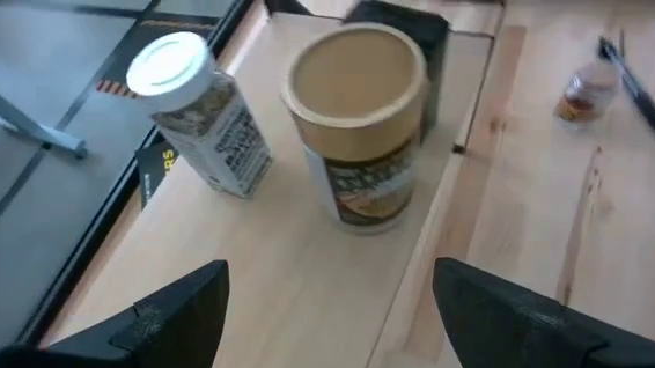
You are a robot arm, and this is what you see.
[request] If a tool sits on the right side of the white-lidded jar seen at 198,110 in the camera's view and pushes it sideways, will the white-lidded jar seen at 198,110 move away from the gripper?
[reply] yes
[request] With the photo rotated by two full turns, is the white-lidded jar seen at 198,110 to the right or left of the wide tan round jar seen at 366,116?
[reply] left
